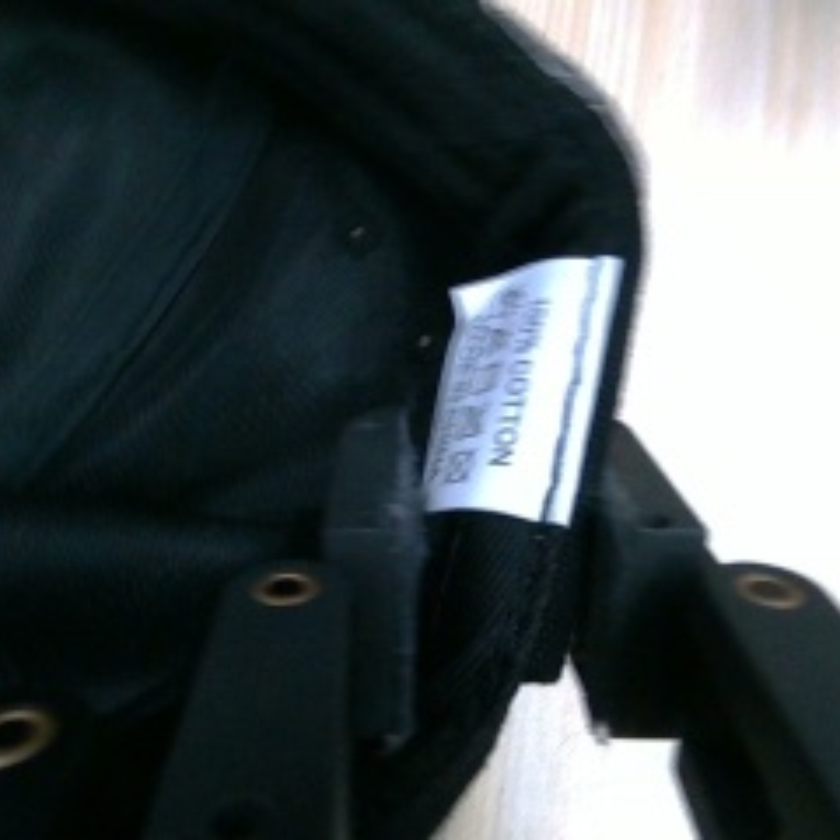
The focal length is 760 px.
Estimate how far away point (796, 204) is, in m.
0.156
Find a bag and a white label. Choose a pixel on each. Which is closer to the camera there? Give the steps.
Bag: pixel (82, 236), depth ≈ 14.5 cm
White label: pixel (523, 362), depth ≈ 8.8 cm
Compare the depths: 8.8 < 14.5
Closer to the camera: white label
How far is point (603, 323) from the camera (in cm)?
8.6
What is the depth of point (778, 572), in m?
0.072
